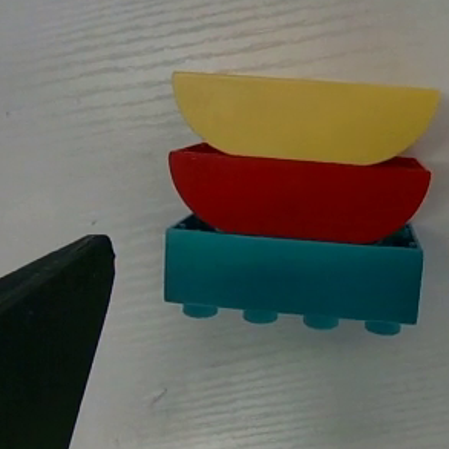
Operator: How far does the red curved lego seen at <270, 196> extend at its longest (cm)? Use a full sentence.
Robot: A ruler laid along the red curved lego seen at <270, 196> would read about 5.9 cm.
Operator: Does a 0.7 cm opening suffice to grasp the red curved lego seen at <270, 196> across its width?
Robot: No
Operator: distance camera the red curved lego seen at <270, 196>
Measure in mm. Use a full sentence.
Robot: The red curved lego seen at <270, 196> sits 144 mm from the camera.
